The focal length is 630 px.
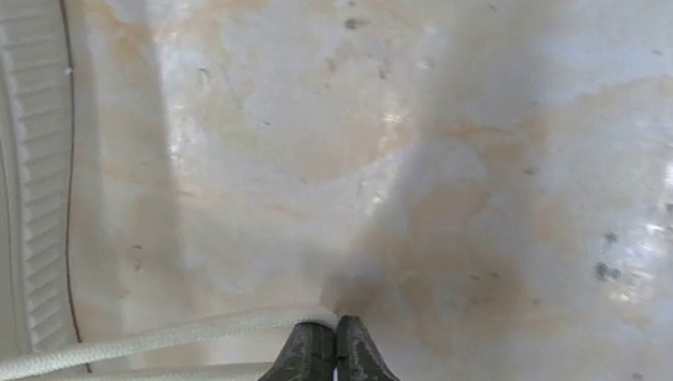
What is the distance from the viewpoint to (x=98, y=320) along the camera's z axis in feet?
0.583

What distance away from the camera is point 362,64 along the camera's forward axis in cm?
13.4

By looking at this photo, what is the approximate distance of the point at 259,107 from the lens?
0.143 m

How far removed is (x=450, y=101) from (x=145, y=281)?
0.094m

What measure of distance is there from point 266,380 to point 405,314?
0.188 feet

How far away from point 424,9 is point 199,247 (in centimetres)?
7.9

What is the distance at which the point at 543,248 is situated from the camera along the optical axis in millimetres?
134

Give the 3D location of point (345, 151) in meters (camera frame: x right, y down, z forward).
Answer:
(0.002, -0.008, 0.140)

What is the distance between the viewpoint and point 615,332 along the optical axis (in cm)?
13.5

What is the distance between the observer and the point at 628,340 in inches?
5.31

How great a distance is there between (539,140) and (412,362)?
0.204ft

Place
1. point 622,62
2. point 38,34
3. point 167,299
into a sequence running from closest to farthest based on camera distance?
point 622,62
point 38,34
point 167,299

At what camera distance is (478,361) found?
14.7cm

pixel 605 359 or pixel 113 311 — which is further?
pixel 113 311

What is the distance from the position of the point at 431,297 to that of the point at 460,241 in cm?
1.6

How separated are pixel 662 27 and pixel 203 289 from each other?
11.9 centimetres

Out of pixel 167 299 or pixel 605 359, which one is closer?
pixel 605 359

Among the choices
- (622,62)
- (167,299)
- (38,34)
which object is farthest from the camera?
(167,299)

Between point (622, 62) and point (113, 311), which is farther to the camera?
point (113, 311)

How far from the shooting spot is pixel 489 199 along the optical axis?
0.134 meters

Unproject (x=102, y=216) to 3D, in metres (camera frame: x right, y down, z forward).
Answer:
(-0.061, 0.007, 0.165)

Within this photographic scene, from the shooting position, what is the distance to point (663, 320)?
131 mm

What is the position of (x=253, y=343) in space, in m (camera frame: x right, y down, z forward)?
(-0.022, 0.040, 0.164)
